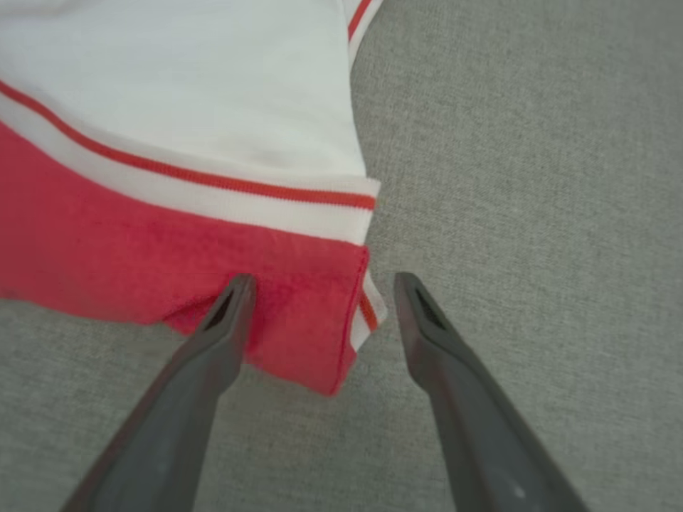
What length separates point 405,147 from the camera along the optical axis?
138 mm

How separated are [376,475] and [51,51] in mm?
179

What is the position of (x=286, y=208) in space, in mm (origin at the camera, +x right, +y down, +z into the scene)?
(-18, -15, 109)

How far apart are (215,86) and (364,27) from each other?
0.071m

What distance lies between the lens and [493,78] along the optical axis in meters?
0.158

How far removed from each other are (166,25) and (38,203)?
3.09 inches

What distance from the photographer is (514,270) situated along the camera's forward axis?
0.446ft

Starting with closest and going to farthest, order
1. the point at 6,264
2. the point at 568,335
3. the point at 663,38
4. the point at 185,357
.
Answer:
the point at 185,357 < the point at 6,264 < the point at 568,335 < the point at 663,38

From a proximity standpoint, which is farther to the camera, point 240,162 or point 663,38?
point 663,38

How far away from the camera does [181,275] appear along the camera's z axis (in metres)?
0.103

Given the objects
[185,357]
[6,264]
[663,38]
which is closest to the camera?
[185,357]

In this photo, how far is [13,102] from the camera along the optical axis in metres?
0.102

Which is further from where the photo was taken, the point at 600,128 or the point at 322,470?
the point at 600,128

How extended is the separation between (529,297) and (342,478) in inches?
3.59

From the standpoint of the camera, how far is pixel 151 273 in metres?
0.101

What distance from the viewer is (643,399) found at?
0.138m

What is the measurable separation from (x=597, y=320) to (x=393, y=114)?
0.111m

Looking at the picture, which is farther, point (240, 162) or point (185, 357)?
point (240, 162)

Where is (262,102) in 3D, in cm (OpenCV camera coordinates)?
(-2.8, -5.4, 12.0)

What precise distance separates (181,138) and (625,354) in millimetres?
180

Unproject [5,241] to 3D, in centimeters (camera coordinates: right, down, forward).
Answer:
(-10.2, -0.4, 9.5)

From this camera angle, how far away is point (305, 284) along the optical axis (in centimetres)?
10.4

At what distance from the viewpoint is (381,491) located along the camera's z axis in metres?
0.110
